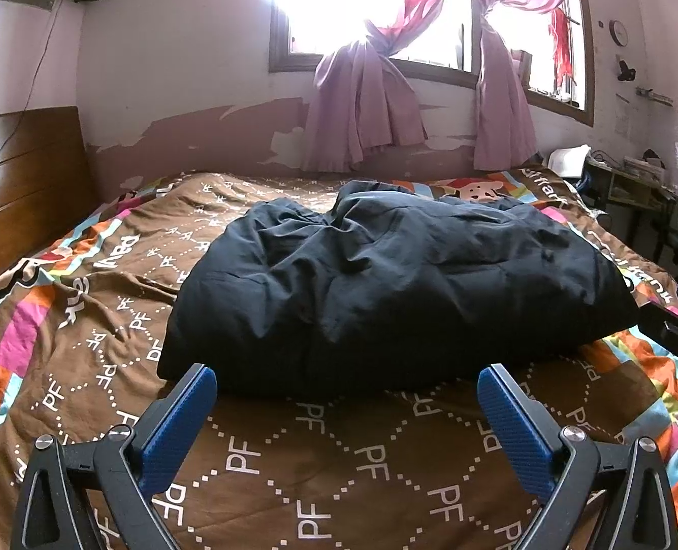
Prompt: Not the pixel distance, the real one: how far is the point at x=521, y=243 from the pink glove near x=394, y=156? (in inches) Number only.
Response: no pink glove visible

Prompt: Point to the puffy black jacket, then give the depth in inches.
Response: x=383, y=283, 10.0 inches

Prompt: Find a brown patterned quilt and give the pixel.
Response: x=342, y=492

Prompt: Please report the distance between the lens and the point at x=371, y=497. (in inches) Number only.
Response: 7.3

